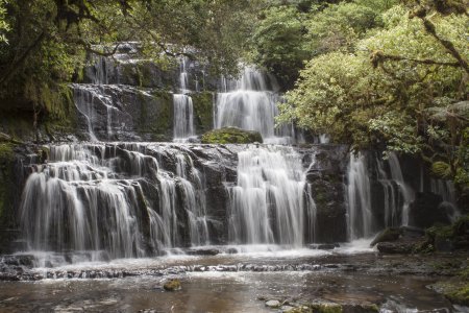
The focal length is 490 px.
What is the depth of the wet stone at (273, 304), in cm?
938.3
